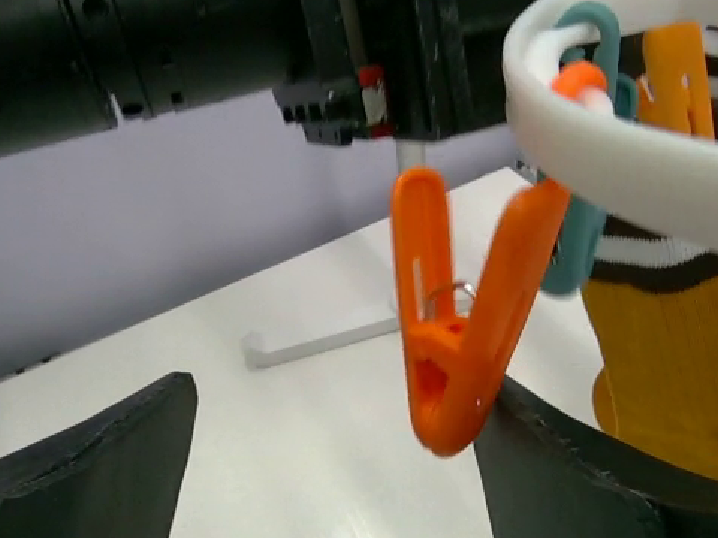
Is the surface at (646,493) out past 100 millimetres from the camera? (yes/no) No
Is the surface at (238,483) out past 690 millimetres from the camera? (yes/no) No
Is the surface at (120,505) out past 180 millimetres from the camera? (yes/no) No
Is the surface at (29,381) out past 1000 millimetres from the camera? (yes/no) No
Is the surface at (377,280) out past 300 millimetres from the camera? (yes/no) Yes
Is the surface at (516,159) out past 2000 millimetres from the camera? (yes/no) No
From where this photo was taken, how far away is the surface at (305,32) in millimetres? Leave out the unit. 170
